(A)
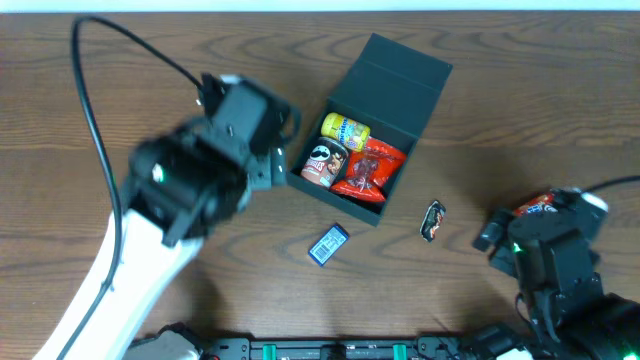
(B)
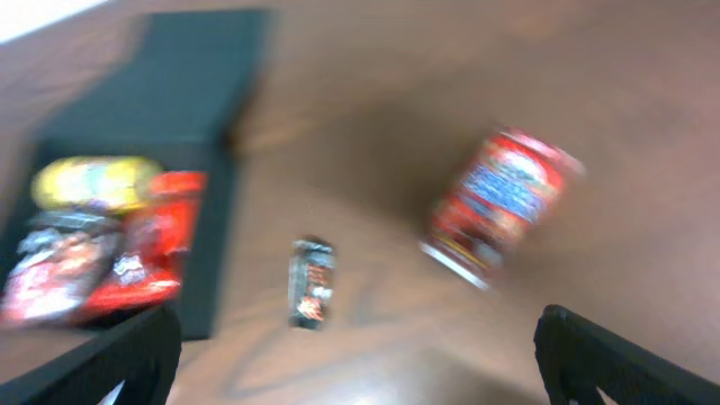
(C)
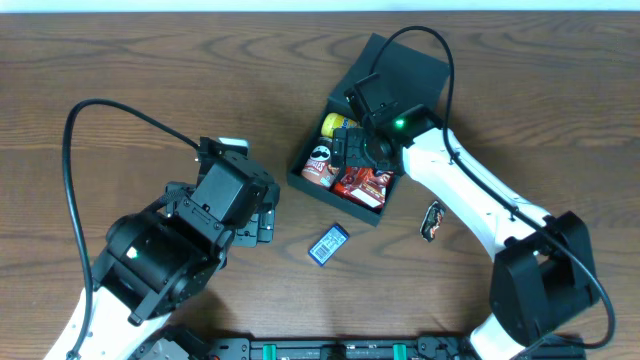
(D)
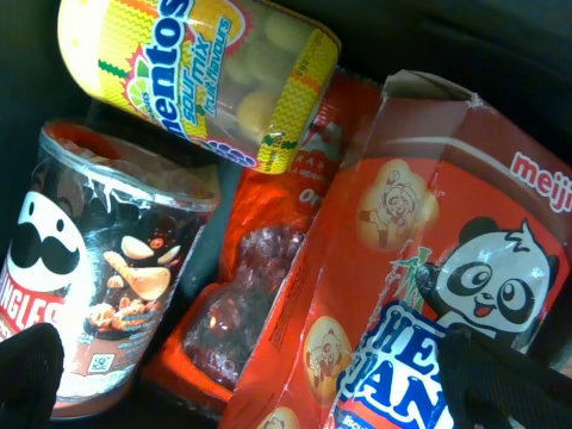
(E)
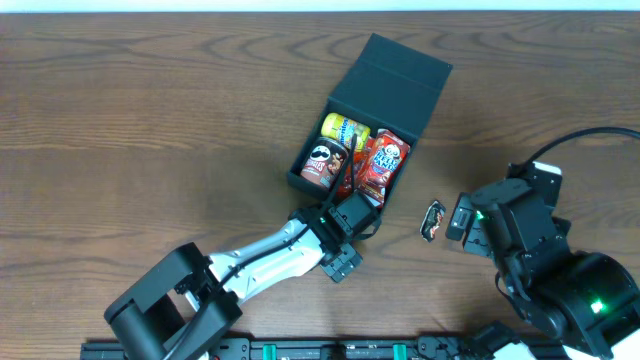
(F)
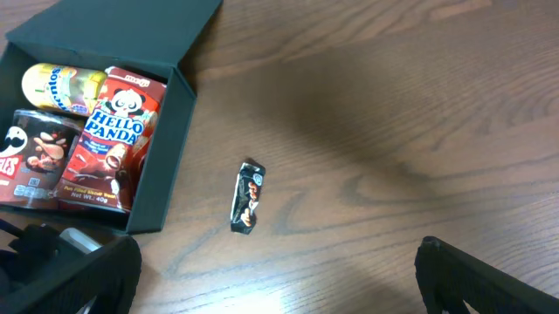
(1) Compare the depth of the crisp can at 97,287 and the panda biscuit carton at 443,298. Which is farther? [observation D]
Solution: The crisp can
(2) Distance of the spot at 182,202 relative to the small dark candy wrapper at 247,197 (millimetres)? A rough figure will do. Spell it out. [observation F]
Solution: Eighty-seven millimetres
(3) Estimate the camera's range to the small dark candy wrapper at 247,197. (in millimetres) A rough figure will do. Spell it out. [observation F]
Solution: Three hundred thirty-three millimetres
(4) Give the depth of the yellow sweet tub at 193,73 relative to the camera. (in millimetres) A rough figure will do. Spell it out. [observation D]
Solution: One hundred twenty millimetres
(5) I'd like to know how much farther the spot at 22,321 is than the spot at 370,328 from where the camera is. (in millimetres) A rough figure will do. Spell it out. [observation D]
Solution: Twenty-two millimetres
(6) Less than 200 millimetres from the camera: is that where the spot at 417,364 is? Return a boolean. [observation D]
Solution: True
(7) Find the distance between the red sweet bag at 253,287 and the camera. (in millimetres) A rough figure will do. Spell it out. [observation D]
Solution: One hundred fifty-five millimetres
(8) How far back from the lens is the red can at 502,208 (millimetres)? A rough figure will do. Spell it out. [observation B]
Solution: Three hundred sixteen millimetres
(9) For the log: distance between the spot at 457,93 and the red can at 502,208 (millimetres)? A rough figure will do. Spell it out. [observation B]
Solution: One hundred fifty-nine millimetres
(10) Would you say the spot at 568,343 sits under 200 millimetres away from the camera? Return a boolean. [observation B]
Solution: True
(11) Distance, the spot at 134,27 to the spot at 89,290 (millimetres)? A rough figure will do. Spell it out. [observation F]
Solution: Three hundred fifty-five millimetres
